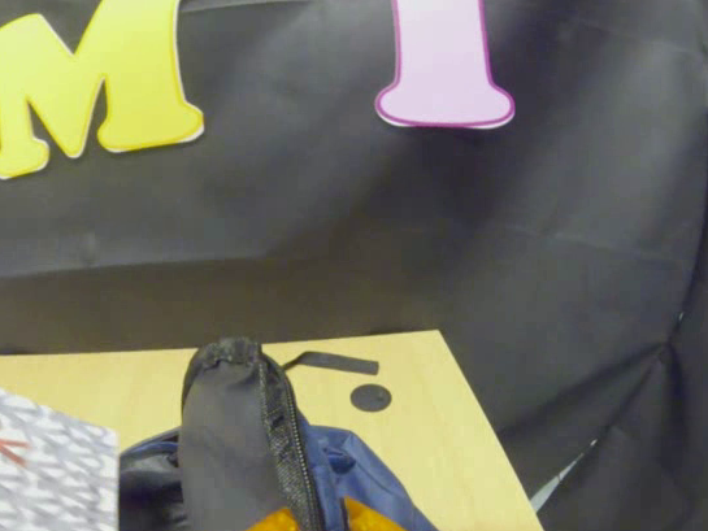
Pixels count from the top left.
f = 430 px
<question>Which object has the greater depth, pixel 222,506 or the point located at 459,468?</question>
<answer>The point located at 459,468</answer>
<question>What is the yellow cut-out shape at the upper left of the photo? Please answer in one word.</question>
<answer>Letter</answer>
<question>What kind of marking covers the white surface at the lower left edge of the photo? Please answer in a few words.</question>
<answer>A repeating grey pattern</answer>
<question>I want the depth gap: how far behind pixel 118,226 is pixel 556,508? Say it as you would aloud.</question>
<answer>Twenty-three centimetres</answer>
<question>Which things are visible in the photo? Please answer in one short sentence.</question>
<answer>The photo shows a dark bag with a zip, a black strap, a black disc, a patterned white item, a pale wooden table, black sheeting, and yellow and pink cut-out letters.</answer>
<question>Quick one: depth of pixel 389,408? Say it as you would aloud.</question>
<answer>Fifty-four centimetres</answer>
